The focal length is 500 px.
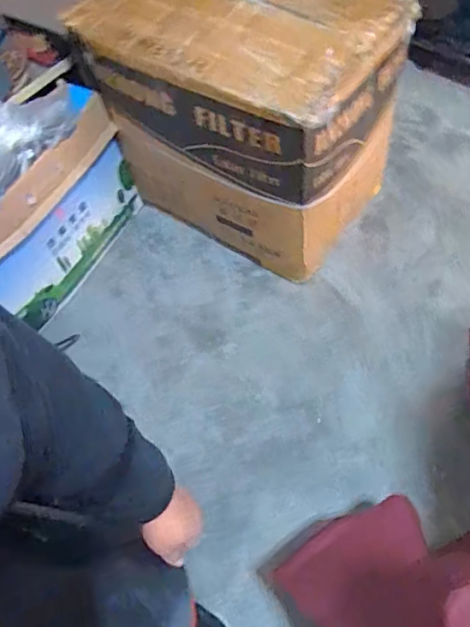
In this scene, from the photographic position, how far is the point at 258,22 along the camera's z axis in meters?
1.119

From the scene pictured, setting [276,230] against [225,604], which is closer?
[225,604]

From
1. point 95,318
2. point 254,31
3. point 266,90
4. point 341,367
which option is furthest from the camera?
point 95,318

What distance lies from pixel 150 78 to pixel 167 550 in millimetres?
963

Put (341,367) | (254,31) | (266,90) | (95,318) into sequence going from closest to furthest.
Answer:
(266,90) < (254,31) < (341,367) < (95,318)

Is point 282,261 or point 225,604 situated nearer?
point 225,604

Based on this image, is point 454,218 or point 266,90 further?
point 454,218

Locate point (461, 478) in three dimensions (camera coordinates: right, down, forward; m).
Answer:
(0.550, 0.395, 1.170)

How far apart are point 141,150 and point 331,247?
601mm

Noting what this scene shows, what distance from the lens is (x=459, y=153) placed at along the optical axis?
5.377 ft

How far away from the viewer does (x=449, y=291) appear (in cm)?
141.5

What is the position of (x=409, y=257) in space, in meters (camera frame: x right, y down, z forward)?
(0.546, -0.178, 1.483)

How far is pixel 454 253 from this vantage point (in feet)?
4.817

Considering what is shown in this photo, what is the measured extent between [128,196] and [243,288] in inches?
18.25

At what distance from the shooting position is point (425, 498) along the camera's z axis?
1.153 m

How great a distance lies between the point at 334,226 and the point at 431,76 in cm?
85.6

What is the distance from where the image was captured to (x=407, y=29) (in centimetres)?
110.7

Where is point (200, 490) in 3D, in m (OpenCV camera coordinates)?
(-0.074, 0.414, 1.214)

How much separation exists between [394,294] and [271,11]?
0.815 m

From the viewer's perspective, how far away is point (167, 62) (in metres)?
1.129

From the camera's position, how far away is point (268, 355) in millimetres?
1369

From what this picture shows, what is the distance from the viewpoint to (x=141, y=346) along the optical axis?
1.443 m

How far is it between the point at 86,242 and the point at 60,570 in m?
1.192
